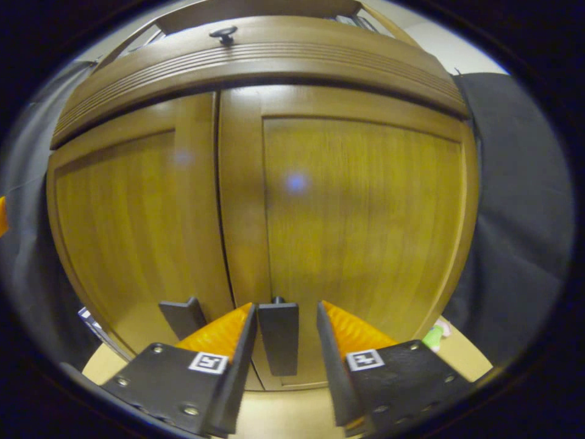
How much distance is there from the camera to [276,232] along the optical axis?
0.13m

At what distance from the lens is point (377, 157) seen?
4.83 inches

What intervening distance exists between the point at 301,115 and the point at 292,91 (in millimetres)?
22

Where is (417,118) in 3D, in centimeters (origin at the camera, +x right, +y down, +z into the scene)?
(10.5, -9.6, 11.8)

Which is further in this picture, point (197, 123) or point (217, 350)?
point (197, 123)

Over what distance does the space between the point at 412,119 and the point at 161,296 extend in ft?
0.90

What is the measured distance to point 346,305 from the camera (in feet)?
0.50

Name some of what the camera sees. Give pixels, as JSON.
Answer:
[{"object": "pale floor", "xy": [289, 414]}]

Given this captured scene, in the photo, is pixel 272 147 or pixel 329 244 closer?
pixel 272 147

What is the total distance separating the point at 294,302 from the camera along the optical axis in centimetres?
14.6

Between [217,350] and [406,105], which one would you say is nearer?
[217,350]

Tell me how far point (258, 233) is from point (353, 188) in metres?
0.07

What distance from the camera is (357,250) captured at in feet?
0.46

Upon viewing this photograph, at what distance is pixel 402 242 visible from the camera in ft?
0.47

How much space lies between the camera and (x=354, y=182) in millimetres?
125

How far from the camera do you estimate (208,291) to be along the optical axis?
0.440 feet

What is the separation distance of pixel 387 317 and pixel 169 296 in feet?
0.72

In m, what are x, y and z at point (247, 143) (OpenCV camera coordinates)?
(-0.027, -0.053, 0.110)
